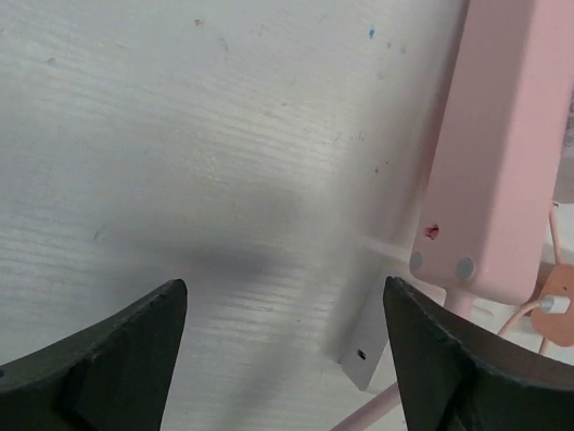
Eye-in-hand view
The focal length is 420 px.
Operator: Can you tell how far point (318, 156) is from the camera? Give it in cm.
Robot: 19.2 cm
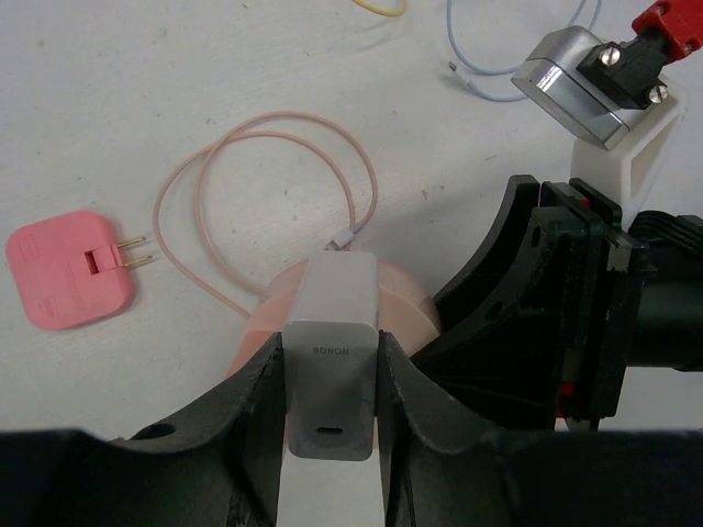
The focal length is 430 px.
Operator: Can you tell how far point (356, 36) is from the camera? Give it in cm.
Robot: 31.7 cm
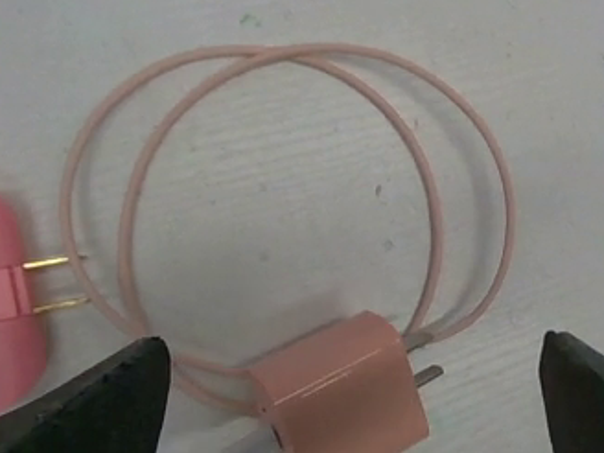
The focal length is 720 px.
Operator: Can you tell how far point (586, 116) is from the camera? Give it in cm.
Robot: 25.5 cm
